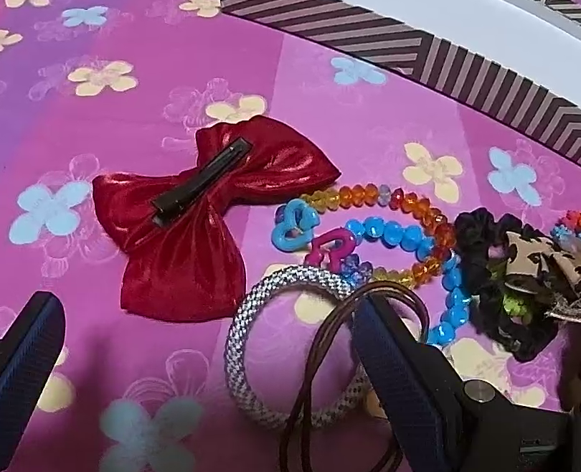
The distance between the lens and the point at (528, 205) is 0.219 m.
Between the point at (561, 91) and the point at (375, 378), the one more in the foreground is the point at (375, 378).
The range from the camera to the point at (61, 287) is 0.161 m.
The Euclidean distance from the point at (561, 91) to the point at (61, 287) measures 0.365 m.
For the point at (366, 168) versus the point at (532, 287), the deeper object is the point at (366, 168).
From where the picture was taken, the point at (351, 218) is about 0.197 m away.
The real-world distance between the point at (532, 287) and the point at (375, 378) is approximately 0.096 m.
